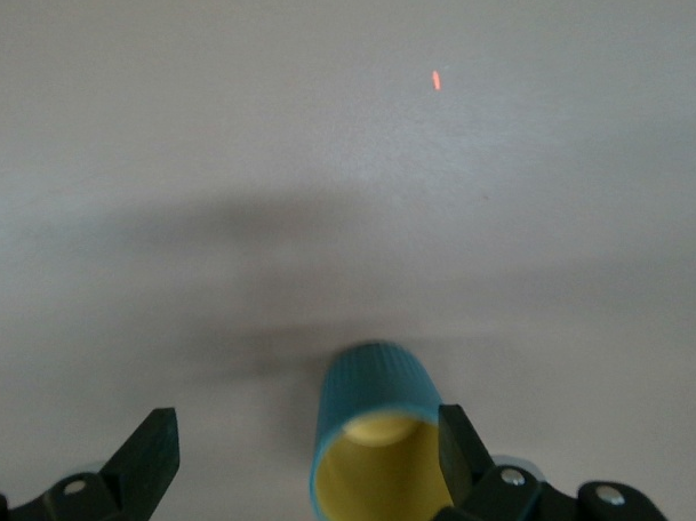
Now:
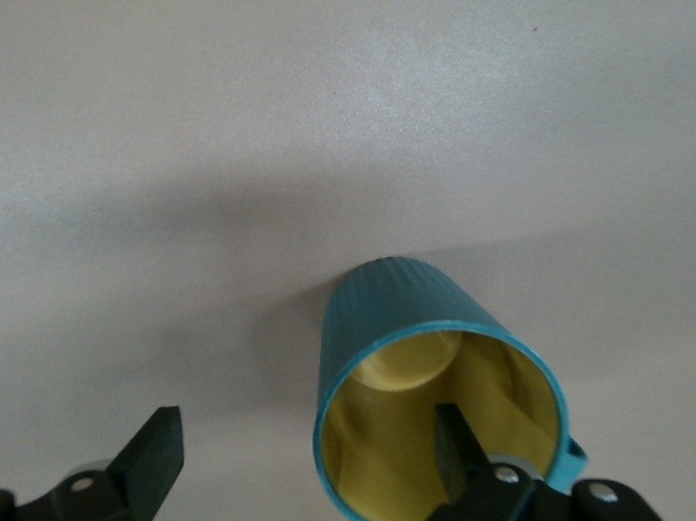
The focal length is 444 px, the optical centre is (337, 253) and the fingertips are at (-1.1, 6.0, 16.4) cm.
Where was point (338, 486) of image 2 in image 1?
[329, 515]
